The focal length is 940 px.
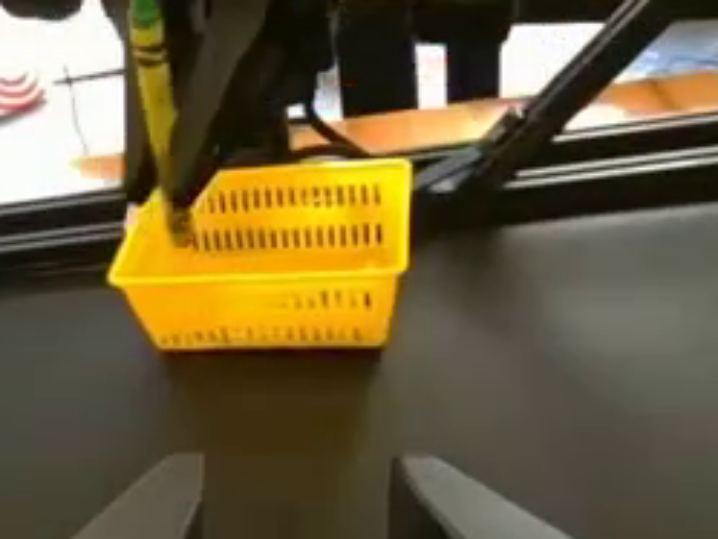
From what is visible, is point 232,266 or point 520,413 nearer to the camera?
point 520,413

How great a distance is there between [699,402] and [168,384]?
0.255 meters

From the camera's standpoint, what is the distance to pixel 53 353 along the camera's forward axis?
20.41 inches

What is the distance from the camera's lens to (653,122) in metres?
0.654

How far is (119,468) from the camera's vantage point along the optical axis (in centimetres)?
43.5

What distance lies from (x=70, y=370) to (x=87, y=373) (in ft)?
0.038

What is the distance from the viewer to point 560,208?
606 millimetres

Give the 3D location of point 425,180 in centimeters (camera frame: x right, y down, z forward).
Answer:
(3.8, -5.6, 61.5)

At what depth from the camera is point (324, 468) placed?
430 millimetres

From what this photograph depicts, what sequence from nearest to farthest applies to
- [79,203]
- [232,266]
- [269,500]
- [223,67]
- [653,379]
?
[223,67] → [269,500] → [653,379] → [232,266] → [79,203]

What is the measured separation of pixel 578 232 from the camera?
0.585 metres

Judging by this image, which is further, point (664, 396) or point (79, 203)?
point (79, 203)

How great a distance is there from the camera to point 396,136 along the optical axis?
2.343 ft

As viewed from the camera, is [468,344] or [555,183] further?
[555,183]

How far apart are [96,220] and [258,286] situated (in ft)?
0.663

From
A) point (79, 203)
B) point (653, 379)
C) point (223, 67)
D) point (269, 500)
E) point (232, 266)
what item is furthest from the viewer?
point (79, 203)

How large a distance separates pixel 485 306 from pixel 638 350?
0.265 feet

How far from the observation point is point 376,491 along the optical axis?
41.8 cm

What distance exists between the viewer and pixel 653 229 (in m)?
0.582

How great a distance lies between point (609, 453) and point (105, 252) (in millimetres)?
334

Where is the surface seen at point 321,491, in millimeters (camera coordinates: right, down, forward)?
(-18, 100, 419)

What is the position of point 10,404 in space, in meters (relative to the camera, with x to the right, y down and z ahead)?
(-0.189, 0.073, 0.480)

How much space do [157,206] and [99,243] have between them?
0.073m
